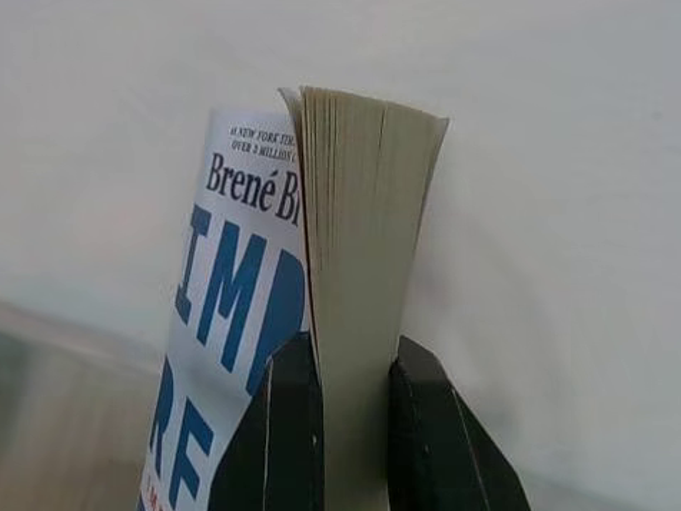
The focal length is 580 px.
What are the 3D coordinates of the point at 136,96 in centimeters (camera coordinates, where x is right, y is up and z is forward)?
(-8.8, 6.8, 24.6)

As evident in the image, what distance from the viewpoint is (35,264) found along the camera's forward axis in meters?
0.24

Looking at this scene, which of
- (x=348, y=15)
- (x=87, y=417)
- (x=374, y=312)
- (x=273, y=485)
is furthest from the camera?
(x=87, y=417)

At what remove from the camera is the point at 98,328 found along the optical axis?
0.24 m

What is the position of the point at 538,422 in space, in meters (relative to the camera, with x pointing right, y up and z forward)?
(0.069, -0.059, 0.207)

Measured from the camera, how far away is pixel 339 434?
0.09 metres

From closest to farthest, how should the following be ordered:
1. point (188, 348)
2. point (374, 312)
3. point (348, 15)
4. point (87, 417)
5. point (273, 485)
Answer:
1. point (273, 485)
2. point (374, 312)
3. point (188, 348)
4. point (348, 15)
5. point (87, 417)

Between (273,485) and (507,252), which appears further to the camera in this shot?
(507,252)

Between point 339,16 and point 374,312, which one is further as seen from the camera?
point 339,16

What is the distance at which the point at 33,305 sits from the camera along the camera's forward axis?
247mm

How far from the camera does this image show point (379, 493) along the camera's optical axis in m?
0.09

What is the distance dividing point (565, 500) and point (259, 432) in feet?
0.56

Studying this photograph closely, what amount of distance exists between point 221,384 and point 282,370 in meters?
0.07

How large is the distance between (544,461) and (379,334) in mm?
147

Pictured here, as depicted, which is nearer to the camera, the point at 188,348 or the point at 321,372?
the point at 321,372

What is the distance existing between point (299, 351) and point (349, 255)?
17 mm

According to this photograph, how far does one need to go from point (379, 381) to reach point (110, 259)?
0.18 m

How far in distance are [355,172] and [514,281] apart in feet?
0.46

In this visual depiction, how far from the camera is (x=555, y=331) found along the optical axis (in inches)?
8.20

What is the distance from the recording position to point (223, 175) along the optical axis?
0.544 feet

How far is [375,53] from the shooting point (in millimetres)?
235

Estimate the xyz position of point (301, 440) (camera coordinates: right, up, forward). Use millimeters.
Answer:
(-5, -23, 73)

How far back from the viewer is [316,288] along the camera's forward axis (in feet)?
0.28
